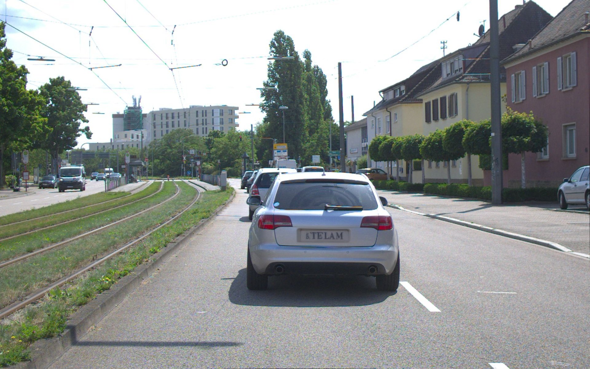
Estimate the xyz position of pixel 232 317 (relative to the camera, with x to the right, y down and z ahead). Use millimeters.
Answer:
(-613, 1377, 10657)

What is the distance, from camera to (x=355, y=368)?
8.10 metres

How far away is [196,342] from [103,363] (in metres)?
1.23

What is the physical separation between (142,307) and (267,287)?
171 centimetres

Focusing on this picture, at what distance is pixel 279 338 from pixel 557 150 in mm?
40345

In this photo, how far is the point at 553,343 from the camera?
9.27 meters

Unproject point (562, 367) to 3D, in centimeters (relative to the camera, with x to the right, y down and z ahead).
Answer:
(207, 143, 809)

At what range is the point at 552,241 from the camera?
69.7 ft

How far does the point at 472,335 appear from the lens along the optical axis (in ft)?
31.8

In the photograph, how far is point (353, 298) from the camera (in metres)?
12.3

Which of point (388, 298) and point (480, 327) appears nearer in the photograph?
point (480, 327)

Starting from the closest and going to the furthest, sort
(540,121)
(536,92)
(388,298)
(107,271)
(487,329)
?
(487,329)
(388,298)
(107,271)
(540,121)
(536,92)

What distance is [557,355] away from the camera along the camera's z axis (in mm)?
8635

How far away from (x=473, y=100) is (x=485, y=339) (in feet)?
184

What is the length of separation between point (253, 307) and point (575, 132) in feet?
118

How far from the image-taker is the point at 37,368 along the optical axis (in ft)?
24.6

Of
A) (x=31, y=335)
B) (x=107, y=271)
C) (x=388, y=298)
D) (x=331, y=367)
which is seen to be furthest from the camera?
(x=107, y=271)

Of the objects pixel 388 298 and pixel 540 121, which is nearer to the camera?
pixel 388 298

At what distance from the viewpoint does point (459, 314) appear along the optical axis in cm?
1116

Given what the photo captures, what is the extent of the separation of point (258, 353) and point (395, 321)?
227cm

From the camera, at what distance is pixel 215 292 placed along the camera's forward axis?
12846mm

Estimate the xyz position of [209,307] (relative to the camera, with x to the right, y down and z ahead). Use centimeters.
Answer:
(-92, 138, 1155)

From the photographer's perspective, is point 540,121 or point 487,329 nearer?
point 487,329
